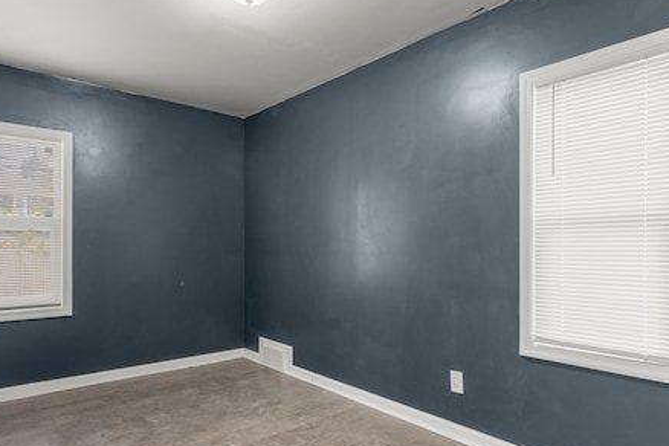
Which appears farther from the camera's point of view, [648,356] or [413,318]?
[413,318]

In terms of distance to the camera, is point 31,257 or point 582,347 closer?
point 582,347

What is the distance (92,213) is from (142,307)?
0.97 m

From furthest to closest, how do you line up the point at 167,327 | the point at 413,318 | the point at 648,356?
the point at 167,327, the point at 413,318, the point at 648,356

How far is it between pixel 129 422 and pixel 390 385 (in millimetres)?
1853

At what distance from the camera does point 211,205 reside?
14.9 ft

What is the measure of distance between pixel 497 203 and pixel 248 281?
2.84 metres

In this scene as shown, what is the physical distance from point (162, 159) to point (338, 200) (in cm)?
181

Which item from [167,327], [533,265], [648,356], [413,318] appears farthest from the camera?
[167,327]

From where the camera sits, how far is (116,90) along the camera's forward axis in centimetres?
394

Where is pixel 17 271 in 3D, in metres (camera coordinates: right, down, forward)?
(-2.53, 0.38, 3.29)

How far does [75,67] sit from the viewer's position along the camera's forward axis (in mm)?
3432

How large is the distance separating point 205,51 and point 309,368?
272 cm

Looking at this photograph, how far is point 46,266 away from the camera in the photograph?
11.3ft

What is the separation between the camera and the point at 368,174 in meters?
3.47

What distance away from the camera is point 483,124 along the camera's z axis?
277cm

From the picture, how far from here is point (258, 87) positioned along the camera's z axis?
4005 mm

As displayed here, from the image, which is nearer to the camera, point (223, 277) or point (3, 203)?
point (3, 203)

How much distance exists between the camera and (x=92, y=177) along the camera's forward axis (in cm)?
373

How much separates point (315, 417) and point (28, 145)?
3.09m

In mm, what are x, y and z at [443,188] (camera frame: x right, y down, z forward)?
(690, -211, 2953)

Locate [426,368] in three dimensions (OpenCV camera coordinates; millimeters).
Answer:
(610, 987, 2972)

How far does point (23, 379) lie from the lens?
3.23m
